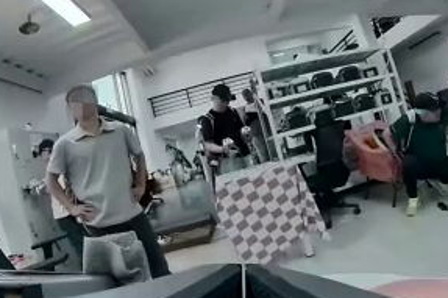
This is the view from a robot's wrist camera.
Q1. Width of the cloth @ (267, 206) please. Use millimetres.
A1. 655 mm

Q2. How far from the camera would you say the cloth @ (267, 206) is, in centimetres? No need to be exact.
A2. 164 cm

